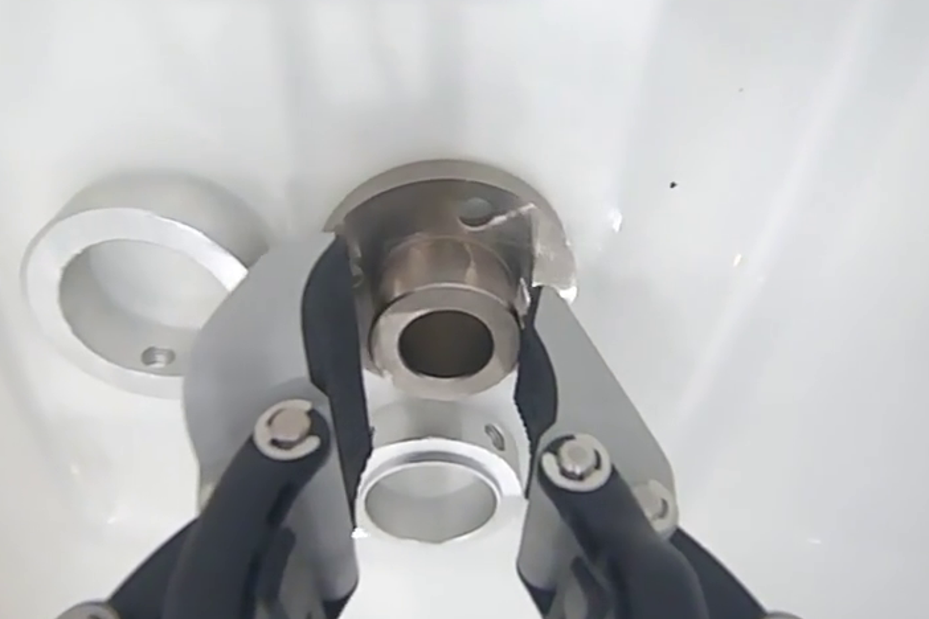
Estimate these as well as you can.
Edge to edge, the central bore at (445, 343) spans 0.8 inches.
